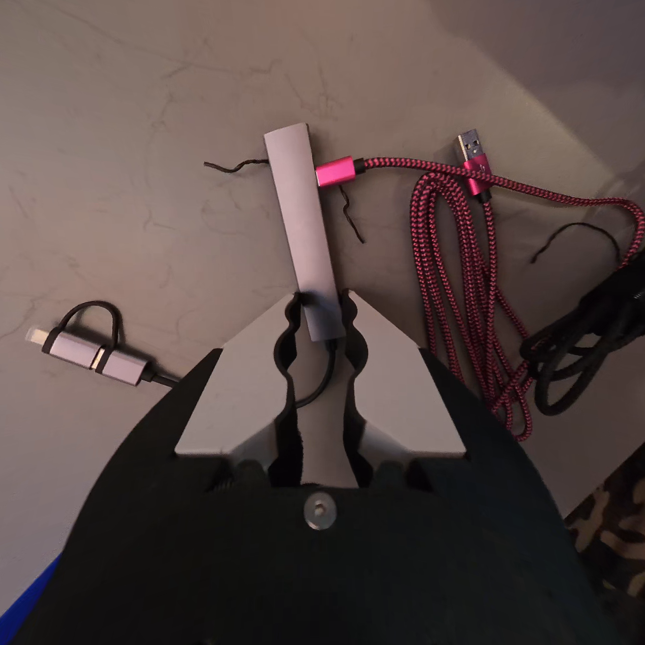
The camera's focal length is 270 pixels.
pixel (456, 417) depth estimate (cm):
7.0
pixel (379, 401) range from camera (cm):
7.5
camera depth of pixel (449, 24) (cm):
12.3
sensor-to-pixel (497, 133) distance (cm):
13.5
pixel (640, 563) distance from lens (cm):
24.7
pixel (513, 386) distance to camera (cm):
15.6
